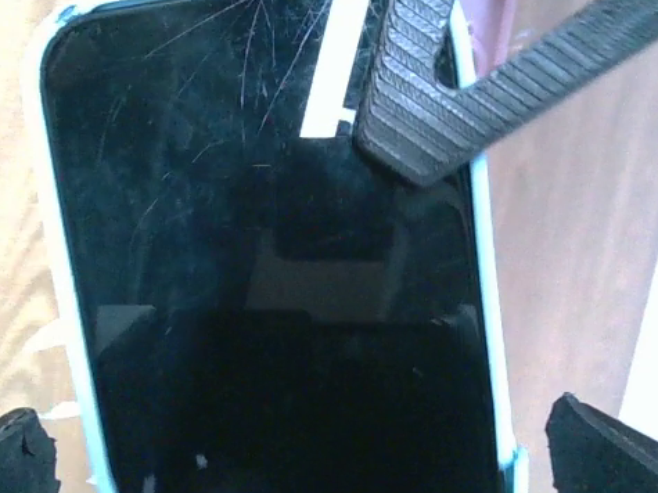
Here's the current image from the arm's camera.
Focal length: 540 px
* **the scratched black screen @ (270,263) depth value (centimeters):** 9.4
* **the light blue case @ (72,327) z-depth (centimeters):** 9.2
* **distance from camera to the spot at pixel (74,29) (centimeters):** 8.6
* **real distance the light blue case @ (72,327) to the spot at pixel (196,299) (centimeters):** 2.2
